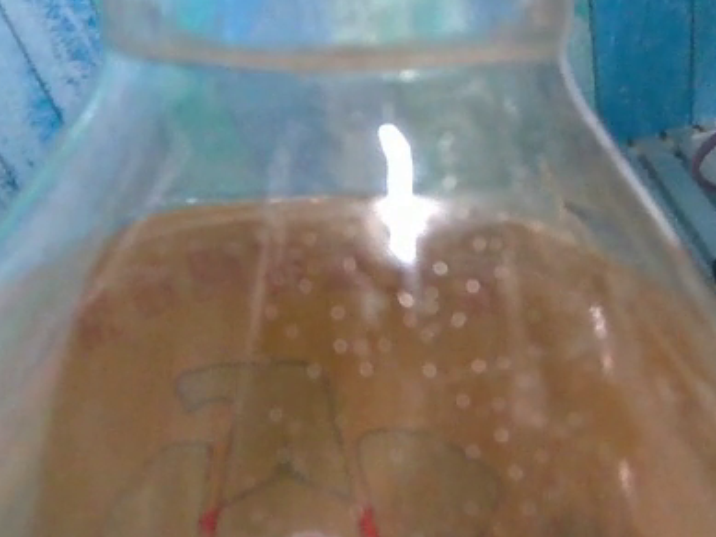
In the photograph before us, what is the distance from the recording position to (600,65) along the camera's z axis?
647 mm

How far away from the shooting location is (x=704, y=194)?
1.936 feet

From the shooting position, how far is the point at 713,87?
656mm

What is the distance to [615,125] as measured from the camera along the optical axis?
2.231ft

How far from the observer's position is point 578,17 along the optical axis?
622 millimetres

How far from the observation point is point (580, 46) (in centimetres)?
63.8

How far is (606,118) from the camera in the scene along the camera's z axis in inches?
26.63

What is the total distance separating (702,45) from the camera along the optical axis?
634 mm
